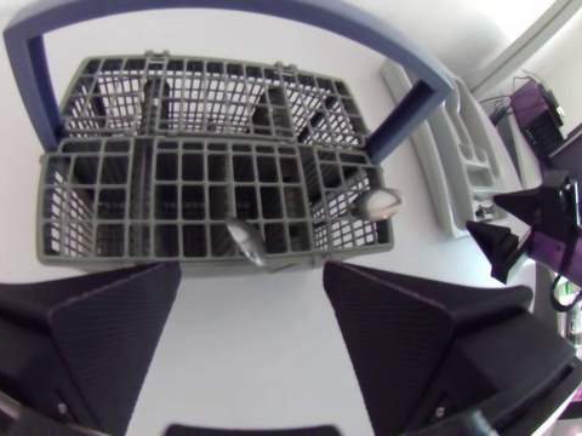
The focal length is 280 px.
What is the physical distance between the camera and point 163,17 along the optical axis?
1.024 ft

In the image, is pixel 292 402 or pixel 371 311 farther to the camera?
pixel 292 402

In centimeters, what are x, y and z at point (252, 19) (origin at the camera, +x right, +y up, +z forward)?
(-5.4, 34.0, 38.0)

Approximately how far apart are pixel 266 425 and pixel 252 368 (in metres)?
0.068

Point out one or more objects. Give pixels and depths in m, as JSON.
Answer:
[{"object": "basket", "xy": [178, 154], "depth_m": 0.139}]

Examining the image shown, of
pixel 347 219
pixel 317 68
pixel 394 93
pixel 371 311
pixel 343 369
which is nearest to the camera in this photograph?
pixel 371 311

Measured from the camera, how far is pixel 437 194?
1.237ft

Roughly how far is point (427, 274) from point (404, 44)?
1.090 ft

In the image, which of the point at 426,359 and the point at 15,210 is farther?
the point at 15,210

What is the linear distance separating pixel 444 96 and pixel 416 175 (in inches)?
11.90

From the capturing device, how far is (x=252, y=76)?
7.17 inches

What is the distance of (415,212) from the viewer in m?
0.374

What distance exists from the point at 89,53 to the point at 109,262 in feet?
1.103

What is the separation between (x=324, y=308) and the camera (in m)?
0.276

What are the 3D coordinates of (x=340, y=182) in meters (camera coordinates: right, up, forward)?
(0.033, 0.024, 0.182)

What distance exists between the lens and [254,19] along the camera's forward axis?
0.381m

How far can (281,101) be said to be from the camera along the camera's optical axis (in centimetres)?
18.1

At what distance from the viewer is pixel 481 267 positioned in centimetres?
41.7
